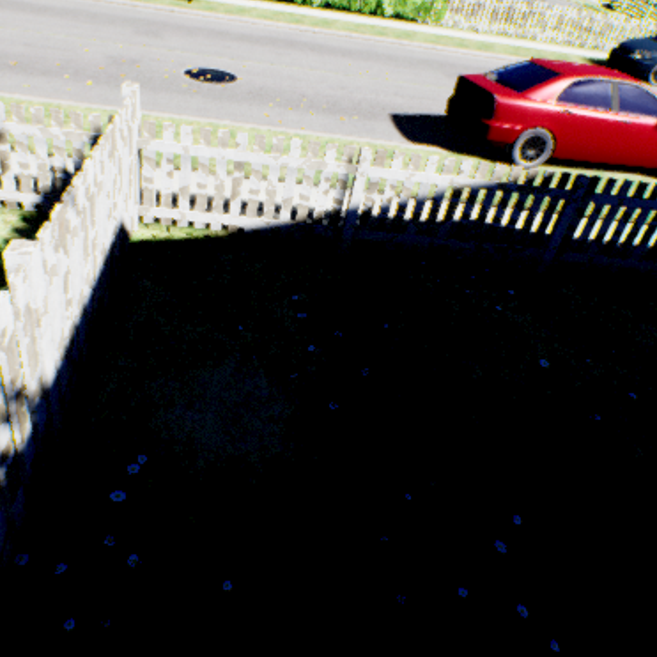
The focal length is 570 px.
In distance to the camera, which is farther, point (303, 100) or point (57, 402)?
point (303, 100)

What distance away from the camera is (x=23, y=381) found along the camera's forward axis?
3183 millimetres

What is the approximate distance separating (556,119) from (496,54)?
9794 millimetres

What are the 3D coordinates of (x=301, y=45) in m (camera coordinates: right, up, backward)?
(-0.75, 7.77, -14.74)

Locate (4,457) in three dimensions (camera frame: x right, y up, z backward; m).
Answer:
(-1.76, -0.69, -3.04)

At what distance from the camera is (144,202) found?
6.19 metres

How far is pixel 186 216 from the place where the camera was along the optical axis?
631 centimetres

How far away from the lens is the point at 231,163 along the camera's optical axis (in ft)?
25.9

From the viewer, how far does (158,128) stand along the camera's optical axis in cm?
845

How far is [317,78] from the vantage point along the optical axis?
12.4m

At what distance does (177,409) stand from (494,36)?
2046 centimetres

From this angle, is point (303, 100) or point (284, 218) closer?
point (284, 218)

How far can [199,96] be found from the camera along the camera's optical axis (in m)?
10.2

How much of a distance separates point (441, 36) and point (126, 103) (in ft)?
53.9

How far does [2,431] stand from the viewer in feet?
9.70

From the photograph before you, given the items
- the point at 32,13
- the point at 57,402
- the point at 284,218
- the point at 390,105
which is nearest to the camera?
the point at 57,402

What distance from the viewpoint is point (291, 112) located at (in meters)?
10.4

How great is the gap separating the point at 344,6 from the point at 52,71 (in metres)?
13.0

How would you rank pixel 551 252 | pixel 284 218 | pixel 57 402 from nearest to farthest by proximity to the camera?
1. pixel 57 402
2. pixel 284 218
3. pixel 551 252

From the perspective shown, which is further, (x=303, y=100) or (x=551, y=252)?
(x=303, y=100)

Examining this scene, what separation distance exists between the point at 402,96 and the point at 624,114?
4626 mm

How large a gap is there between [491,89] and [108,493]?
8.46m

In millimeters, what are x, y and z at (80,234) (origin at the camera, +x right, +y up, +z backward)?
(-1839, 697, -4011)
